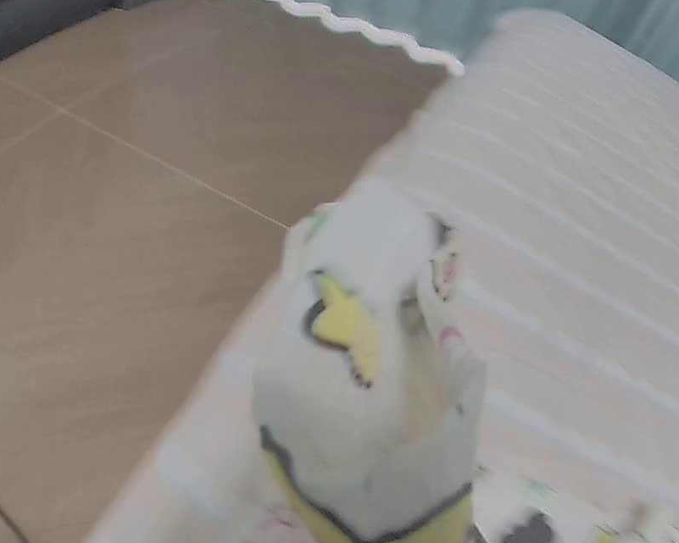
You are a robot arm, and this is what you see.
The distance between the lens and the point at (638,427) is 27.5cm.
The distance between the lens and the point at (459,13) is 140.1cm.
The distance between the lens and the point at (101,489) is 56.1cm.
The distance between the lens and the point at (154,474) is 23.4cm.
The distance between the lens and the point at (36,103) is 104.1cm.
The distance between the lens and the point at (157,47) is 129.3cm.
